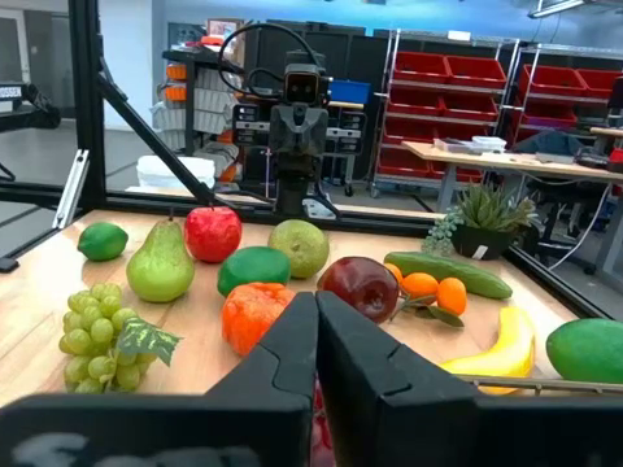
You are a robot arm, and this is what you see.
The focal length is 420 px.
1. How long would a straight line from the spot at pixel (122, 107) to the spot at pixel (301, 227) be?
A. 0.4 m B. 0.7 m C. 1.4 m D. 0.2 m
A
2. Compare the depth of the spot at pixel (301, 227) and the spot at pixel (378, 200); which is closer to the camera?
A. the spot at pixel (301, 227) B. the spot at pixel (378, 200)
A
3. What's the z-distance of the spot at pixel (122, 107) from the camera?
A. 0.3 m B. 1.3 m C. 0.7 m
C
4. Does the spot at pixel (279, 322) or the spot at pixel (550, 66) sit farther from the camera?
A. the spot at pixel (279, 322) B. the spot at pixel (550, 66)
B
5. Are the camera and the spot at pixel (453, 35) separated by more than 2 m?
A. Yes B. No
A
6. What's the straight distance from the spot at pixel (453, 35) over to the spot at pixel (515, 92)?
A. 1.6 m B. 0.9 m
B
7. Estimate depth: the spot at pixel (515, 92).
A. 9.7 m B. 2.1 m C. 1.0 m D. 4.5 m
D
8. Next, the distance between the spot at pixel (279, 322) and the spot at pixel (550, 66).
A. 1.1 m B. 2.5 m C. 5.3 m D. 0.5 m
C
